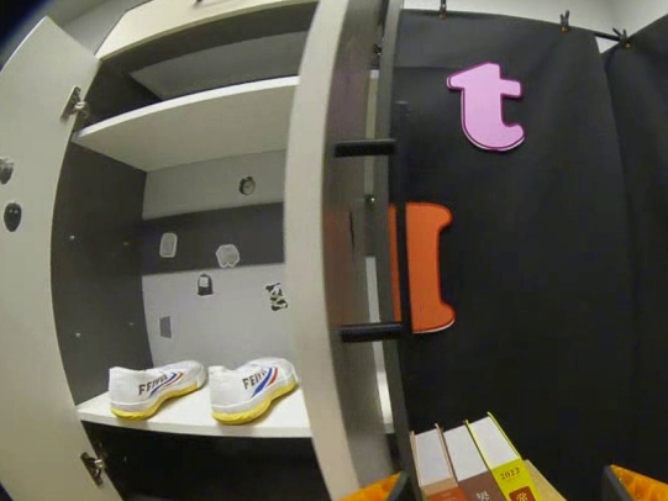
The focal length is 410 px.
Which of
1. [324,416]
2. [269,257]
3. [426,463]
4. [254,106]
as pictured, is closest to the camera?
[324,416]

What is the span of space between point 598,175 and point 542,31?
1.995 feet

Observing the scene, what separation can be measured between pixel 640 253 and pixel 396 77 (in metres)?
0.863

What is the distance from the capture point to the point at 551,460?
76.9 centimetres

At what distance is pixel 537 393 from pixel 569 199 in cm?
57.8

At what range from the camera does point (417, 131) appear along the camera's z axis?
0.930 m

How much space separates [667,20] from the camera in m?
0.663

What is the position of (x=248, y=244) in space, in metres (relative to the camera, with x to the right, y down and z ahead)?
(-0.163, -0.014, 0.727)

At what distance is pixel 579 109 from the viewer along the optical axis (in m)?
0.895

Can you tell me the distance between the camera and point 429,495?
36.4 centimetres

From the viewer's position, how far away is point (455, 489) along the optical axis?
361 mm

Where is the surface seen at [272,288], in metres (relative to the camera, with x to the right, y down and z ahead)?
(-0.116, 0.073, 0.713)

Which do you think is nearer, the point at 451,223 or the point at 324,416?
the point at 324,416

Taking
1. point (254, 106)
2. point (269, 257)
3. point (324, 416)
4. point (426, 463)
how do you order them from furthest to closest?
point (269, 257), point (254, 106), point (426, 463), point (324, 416)

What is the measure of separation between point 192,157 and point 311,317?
68.3 centimetres

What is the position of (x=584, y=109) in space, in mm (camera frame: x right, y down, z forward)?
(658, -491, 891)

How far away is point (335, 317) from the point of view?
0.557ft

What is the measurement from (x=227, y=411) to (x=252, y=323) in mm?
305

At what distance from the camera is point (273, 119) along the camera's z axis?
591 mm

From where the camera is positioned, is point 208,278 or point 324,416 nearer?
point 324,416

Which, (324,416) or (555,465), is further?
(555,465)

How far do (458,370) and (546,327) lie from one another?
0.250 m

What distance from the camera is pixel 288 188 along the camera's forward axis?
15.5 cm
